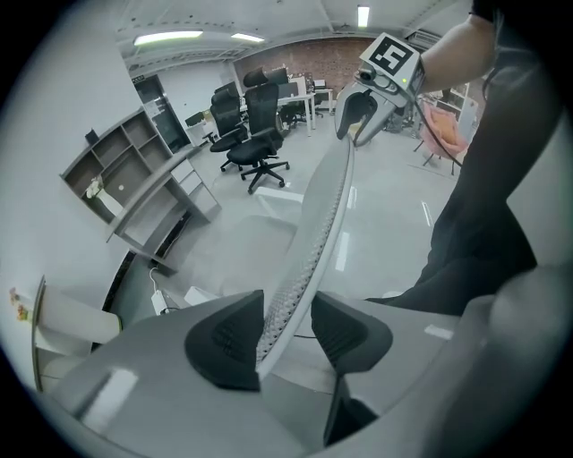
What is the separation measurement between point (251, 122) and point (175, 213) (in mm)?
1309

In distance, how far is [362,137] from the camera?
0.644ft

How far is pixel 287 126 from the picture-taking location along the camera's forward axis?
2561mm

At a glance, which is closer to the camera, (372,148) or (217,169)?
(372,148)

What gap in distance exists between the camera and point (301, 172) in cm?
164.6

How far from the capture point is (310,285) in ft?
0.28

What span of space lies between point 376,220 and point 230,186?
1.80 m

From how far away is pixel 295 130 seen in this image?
106.25 inches

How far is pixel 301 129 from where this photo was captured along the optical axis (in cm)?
269.6

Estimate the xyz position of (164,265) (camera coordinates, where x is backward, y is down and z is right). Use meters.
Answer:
(-0.962, 0.335, -1.122)

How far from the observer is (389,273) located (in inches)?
32.95

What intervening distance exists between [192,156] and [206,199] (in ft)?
10.17

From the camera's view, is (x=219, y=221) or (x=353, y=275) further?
(x=219, y=221)

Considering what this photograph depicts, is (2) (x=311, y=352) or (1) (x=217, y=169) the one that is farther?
(1) (x=217, y=169)

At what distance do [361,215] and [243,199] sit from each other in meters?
1.28

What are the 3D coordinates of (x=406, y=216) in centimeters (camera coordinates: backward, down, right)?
(-105.4, -11.5, 115.0)

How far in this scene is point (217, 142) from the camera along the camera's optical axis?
1.83 meters
